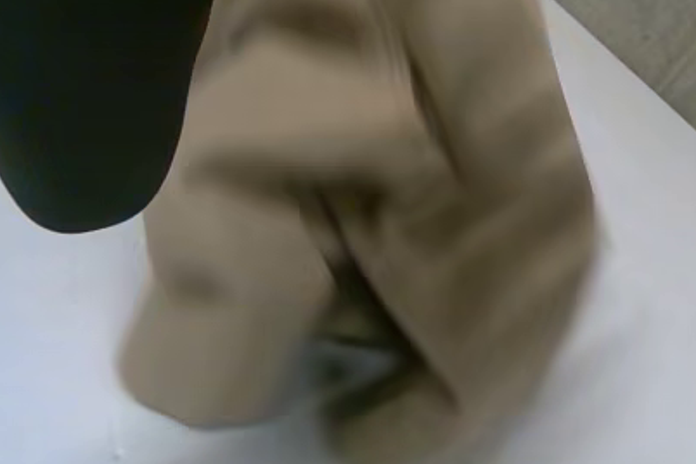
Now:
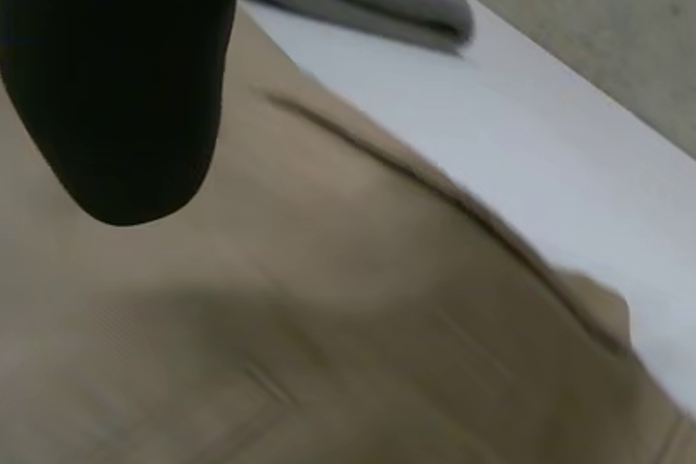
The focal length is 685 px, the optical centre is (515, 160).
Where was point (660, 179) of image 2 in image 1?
[549, 35]
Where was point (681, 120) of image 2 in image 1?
out of view
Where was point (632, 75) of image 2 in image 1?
out of view
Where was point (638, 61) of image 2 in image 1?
out of view
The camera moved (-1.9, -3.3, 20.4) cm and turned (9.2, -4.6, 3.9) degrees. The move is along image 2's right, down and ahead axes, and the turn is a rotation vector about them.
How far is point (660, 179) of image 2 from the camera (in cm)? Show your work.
In image 1: (549, 35)
Lens distortion: small
Without the rotation = (549, 35) rotated by (-9.2, 4.6, -3.9) degrees = (599, 142)
Shift in x = 599 − 660 = -61 px
Pixels from centre = 599 − 515 = 84 px
Depth = (focal length × move right − pixels from centre × move ahead) / shift = (685 × (-1.9) − 84 × 20.4) / (-61) = (-1301.5 − 1713.6) / (-61) = -3015.1 / (-61) = 49.4 cm
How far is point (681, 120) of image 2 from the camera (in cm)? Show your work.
In image 1: out of view, so can't triangulate
Depth by eye ≈ 60.5 cm
